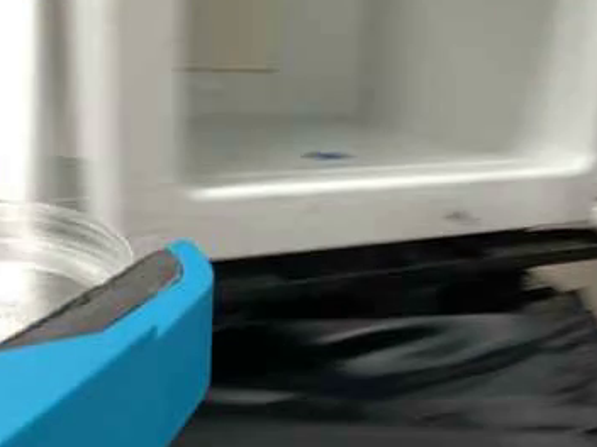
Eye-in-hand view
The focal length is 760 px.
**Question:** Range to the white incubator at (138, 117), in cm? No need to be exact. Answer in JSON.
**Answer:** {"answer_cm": 33}

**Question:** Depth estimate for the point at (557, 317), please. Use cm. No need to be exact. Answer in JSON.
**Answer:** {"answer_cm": 44}

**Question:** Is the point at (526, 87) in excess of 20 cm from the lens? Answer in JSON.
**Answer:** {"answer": true}

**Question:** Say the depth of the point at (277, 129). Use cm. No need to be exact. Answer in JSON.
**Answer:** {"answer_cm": 55}

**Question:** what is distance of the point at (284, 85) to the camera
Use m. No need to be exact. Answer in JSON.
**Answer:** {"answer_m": 0.61}

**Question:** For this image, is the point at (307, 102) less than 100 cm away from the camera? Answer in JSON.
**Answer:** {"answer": true}

